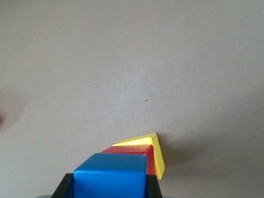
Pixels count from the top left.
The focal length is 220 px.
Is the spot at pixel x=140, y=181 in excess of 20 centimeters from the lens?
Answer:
no
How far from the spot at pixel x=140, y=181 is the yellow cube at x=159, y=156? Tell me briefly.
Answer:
Best guess: 13.4 centimeters.
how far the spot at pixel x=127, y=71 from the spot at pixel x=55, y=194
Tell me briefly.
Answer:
21.0 centimeters or so.
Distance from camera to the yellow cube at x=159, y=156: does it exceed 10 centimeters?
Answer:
yes
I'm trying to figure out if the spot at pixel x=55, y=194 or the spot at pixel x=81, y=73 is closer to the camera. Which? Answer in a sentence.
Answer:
The spot at pixel x=55, y=194 is the nearer one.
